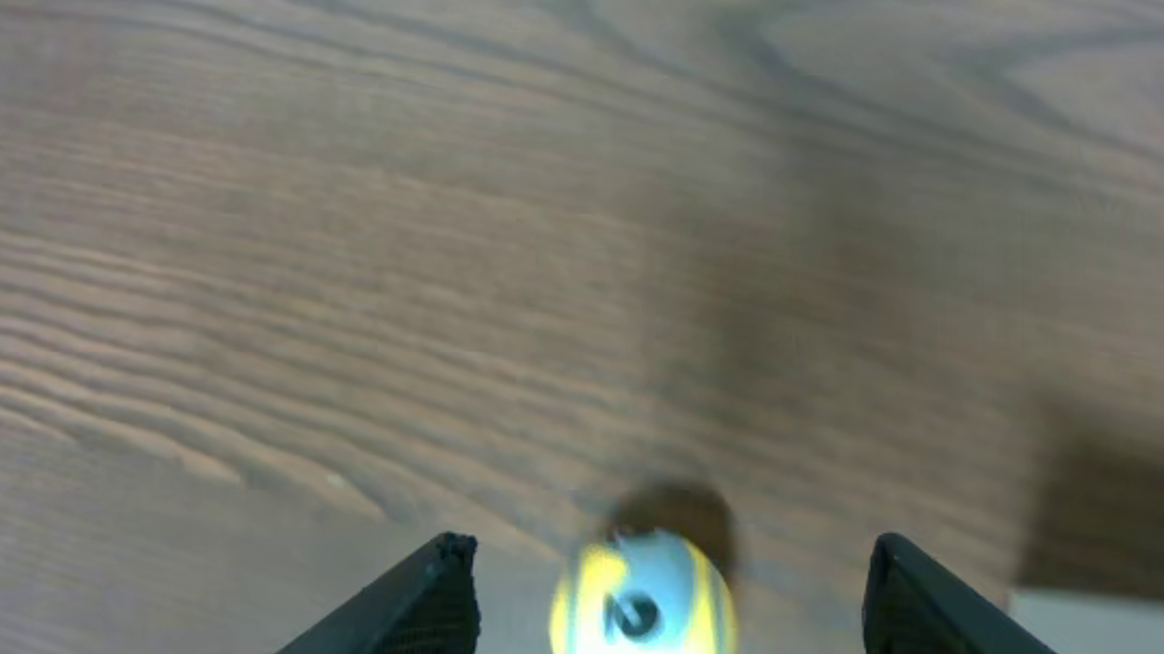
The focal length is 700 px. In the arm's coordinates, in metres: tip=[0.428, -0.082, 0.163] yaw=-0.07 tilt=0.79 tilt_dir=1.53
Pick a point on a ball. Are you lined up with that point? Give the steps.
Ball: at (642, 618)
Going straight down, the gripper lands at: (662, 571)
Error right in the image ≈ -0.005 m
Error up in the image ≈ -0.012 m
Image right, in the arm's axes = (cos(yaw), sin(yaw)) = (cos(-0.07), sin(-0.07)) = (0.998, -0.070)
Image up, in the arm's axes = (-sin(yaw), cos(yaw)) = (0.070, 0.998)
Move = error right × image right + error up × image up = -0.005 × (0.998, -0.070) + (-0.012) × (0.070, 0.998) = (-0.006, -0.012) m
Target = tip + move = (0.428, -0.082) + (-0.006, -0.012) = (0.422, -0.094) m
Length of the move = √((-0.006)² + (-0.012)²) = 0.013 m
Lined up (within 0.02 m)? 0.013 < 0.02, so yes
